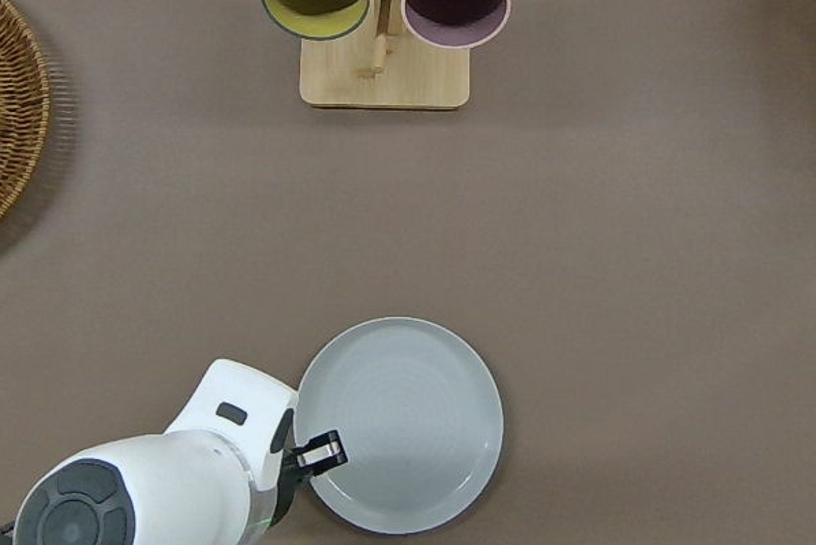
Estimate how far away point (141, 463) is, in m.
0.517
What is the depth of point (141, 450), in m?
0.533
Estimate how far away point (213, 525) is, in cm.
55.4
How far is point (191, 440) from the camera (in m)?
0.597
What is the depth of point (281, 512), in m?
0.686
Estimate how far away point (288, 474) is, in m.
0.688
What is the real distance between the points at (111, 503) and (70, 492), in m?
0.024
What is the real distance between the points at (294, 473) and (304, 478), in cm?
6.6
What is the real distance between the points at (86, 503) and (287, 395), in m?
0.169
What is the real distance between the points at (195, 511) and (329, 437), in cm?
21.1
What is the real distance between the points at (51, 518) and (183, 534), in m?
0.071
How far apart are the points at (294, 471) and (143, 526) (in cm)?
21.2
